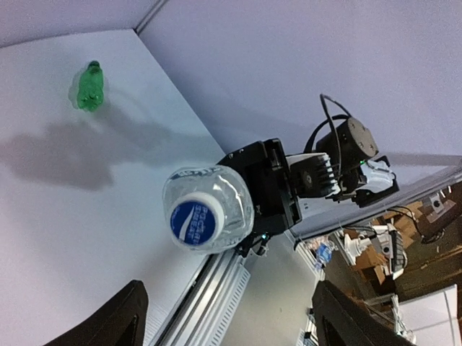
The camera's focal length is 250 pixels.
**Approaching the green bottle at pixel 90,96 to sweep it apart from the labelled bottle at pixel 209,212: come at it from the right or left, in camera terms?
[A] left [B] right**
B

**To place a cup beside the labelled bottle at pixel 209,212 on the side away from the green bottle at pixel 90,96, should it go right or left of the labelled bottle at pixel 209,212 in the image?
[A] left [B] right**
B

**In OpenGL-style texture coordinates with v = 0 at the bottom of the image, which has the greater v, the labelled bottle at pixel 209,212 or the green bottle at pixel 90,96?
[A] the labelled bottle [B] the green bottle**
B

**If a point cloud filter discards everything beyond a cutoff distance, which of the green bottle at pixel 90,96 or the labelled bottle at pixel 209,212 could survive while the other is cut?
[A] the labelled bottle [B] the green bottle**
A

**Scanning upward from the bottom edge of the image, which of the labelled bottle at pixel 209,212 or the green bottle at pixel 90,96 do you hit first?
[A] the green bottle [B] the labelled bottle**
B

